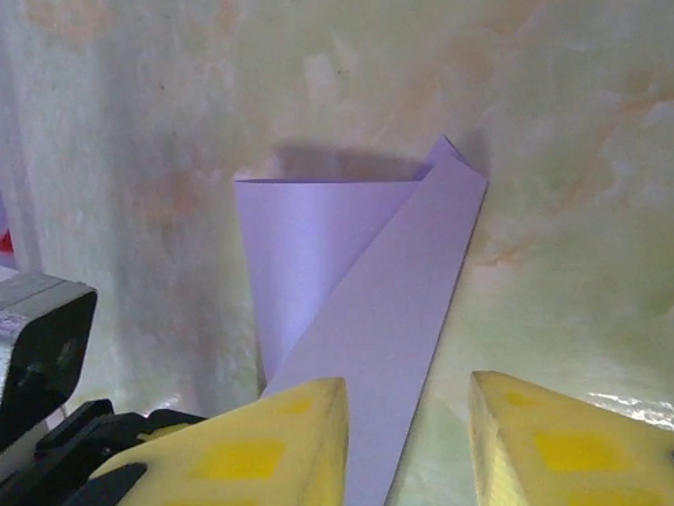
range to the lavender paper plane at pixel (356, 264) from gripper tips	6 centimeters
